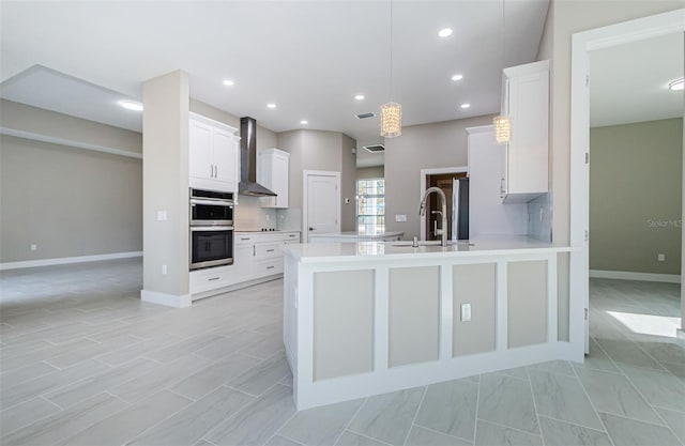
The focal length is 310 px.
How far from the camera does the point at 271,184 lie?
608cm

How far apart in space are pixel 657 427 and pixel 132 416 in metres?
2.70

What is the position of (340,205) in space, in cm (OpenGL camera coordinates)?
(-4, 38, -684)

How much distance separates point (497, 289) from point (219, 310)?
2995 mm

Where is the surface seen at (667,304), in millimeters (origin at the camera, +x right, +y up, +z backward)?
(4016, -1006, -3850)

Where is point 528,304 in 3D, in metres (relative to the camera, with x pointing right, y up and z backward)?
(1.35, -0.59, -2.26)

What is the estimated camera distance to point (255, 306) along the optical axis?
152 inches

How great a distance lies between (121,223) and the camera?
828 cm

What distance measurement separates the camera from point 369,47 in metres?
3.37

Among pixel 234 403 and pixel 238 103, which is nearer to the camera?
pixel 234 403

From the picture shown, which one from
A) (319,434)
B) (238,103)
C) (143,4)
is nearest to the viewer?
(319,434)

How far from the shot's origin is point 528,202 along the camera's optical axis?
3.84 meters

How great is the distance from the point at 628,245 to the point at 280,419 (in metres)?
6.73

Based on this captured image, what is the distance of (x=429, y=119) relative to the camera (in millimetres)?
5879

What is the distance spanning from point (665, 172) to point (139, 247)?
11.8 metres

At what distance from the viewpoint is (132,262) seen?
7695 millimetres

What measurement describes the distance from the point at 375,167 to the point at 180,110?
8.50 meters

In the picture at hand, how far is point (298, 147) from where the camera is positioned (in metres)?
6.52

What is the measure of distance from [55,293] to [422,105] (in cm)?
616

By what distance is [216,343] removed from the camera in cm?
266

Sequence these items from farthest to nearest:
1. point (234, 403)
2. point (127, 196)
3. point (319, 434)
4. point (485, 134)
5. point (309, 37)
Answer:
point (127, 196)
point (485, 134)
point (309, 37)
point (234, 403)
point (319, 434)

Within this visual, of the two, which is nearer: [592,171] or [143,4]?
[143,4]

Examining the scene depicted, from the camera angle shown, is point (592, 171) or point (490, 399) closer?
point (490, 399)
